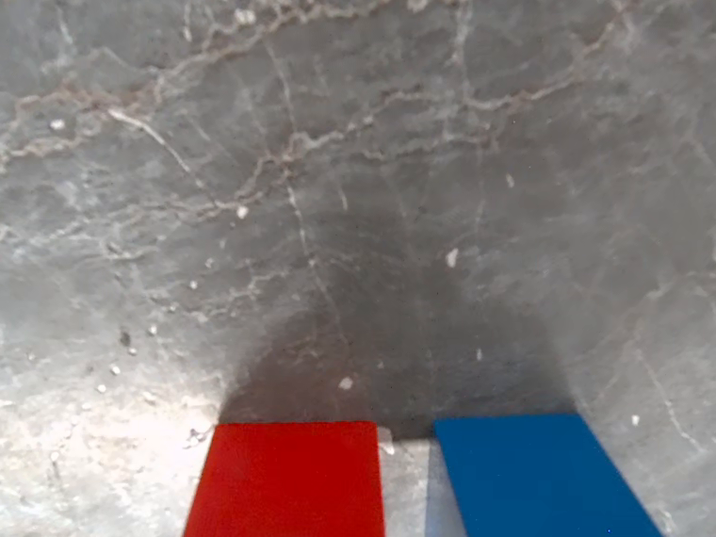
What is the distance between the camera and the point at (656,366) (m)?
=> 0.125 metres
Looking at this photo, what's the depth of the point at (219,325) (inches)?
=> 4.6 inches
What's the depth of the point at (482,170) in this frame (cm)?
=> 11.1 centimetres
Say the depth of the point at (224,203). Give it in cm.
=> 11.1 centimetres
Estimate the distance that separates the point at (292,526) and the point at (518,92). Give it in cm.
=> 7.6 centimetres
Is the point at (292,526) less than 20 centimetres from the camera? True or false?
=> true
